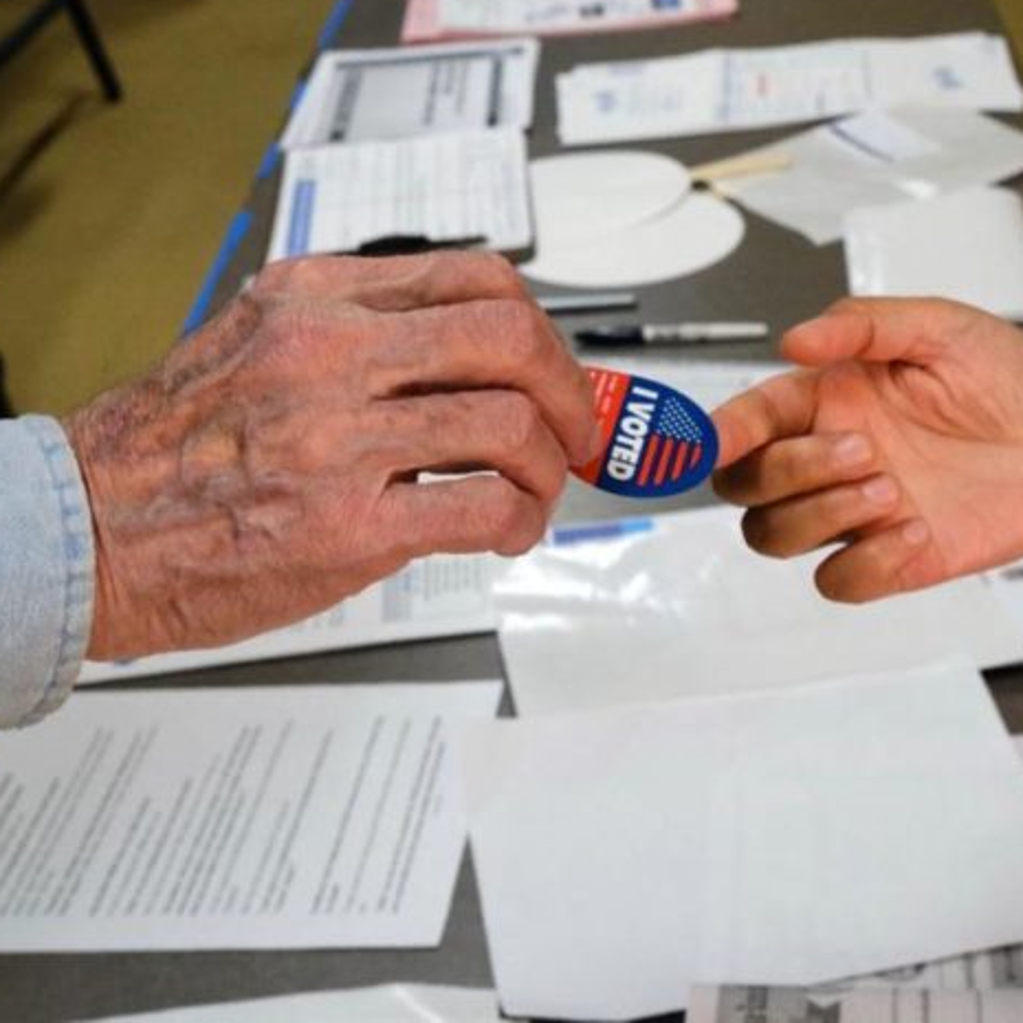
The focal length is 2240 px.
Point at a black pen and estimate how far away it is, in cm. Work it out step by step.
Position in the image: (672, 333)
Edge pixels: (573, 335), (771, 331)
Size in pixels = √((771 - 573)² + (335 - 331)²) = 198 px
Actual size ≈ 10.5 cm
Distance = focal length · actual size / size in pixels = 2240 · 10.5 / 198 = 118.8 cm
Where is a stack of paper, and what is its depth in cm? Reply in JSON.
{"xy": [711, 617], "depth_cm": 101.2}
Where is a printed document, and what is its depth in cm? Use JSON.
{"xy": [203, 823], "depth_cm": 94.0}
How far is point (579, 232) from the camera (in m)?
1.297
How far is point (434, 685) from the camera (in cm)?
99.5
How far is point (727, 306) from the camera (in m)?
1.220
